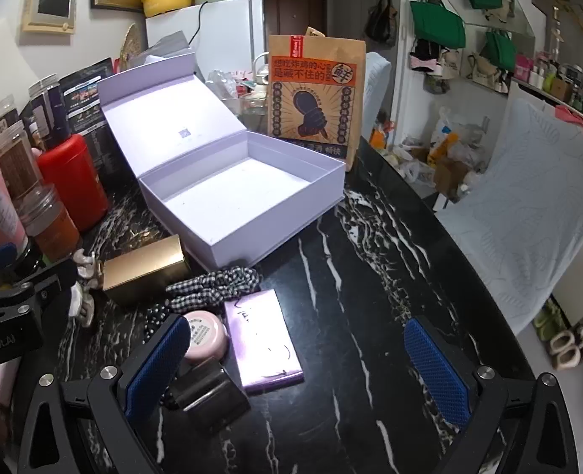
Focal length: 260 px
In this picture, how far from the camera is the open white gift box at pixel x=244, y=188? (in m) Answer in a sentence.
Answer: Measured from the camera, the open white gift box at pixel x=244, y=188 is 0.399 m away.
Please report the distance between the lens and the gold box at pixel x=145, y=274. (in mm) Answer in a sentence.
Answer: In this image, the depth of the gold box at pixel x=145, y=274 is roughly 231 mm.
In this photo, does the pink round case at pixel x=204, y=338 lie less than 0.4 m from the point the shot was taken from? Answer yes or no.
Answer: yes
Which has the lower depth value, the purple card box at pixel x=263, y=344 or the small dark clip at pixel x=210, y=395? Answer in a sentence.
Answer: Between the purple card box at pixel x=263, y=344 and the small dark clip at pixel x=210, y=395, the lens is nearest to the small dark clip.
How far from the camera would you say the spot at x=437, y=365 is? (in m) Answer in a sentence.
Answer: The camera sees the spot at x=437, y=365 at a depth of 0.075 m.
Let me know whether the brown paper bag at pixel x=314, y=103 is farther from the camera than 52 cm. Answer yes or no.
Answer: no
